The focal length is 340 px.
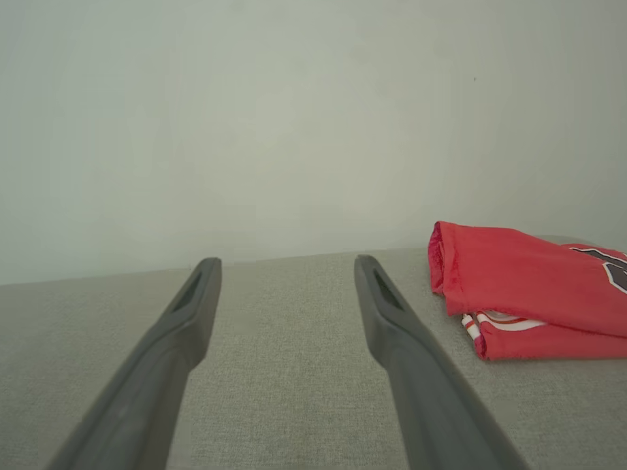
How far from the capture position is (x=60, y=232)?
65.6cm

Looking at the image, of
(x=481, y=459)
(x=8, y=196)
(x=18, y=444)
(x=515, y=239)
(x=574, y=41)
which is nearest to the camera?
(x=481, y=459)

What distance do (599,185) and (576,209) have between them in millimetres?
49

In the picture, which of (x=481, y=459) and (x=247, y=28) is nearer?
(x=481, y=459)

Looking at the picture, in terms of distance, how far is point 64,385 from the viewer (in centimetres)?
27.7

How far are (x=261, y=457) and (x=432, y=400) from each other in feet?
0.63

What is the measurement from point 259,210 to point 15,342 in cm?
39.7

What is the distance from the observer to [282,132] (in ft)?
1.85

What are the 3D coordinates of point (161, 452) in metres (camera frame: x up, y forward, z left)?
(-0.043, 0.060, 0.030)

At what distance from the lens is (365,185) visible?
0.59 meters

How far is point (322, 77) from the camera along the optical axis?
0.53 meters

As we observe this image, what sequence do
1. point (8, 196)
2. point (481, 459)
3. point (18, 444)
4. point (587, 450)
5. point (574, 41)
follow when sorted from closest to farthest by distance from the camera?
point (481, 459) < point (587, 450) < point (18, 444) < point (574, 41) < point (8, 196)

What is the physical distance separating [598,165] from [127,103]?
2.590 feet

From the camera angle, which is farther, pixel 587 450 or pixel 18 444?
pixel 18 444

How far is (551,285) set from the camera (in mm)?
294

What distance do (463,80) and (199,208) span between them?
48.8cm

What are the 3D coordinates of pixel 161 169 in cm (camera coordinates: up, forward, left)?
(12.0, 59.7, 27.6)

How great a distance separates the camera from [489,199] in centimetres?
58.4

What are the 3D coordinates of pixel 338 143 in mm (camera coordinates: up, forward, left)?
(153, 565, -41)

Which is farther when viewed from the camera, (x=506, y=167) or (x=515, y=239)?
(x=506, y=167)

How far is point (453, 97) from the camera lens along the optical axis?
53.2 cm

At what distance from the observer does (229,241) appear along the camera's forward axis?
2.109 ft

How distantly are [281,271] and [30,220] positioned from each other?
0.58 meters
